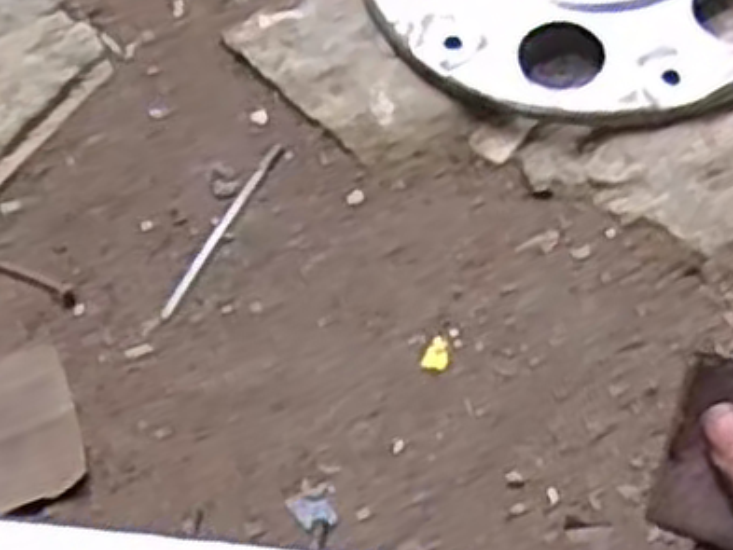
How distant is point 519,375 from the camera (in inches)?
24.35

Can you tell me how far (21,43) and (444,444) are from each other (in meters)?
0.317

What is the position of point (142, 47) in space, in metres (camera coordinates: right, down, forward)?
(-0.121, -0.123, 0.726)

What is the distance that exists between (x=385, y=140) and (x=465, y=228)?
0.064m

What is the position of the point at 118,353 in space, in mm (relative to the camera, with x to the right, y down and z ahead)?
(-117, 37, 646)

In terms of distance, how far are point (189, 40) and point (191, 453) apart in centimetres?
23.7

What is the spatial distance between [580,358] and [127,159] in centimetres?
25.5

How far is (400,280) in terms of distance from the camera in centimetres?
65.0

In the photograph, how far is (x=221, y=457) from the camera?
2.005 feet

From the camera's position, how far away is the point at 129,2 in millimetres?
741

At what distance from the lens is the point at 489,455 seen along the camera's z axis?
60.5 centimetres

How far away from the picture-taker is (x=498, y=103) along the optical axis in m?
0.677

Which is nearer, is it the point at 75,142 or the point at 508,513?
the point at 508,513

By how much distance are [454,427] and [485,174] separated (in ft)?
0.447

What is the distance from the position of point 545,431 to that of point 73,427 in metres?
0.215

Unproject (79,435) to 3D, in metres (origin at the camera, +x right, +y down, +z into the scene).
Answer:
(-0.130, 0.072, 0.624)

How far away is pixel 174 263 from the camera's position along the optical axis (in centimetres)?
66.8

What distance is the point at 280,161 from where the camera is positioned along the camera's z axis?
68.9 centimetres

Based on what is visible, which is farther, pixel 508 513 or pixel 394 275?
pixel 394 275

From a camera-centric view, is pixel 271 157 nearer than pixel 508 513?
No

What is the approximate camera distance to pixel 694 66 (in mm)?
663
